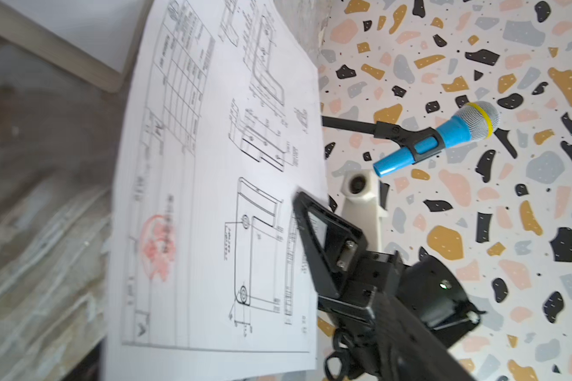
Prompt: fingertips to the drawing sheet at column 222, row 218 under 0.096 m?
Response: Yes

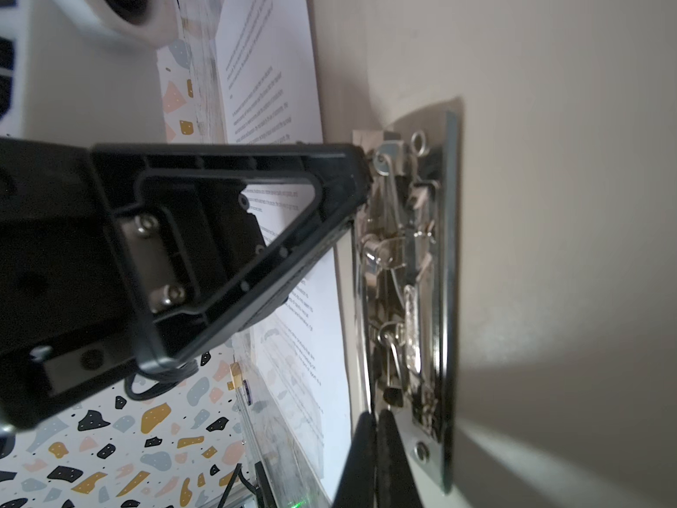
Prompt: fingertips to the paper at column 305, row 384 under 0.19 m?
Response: Yes

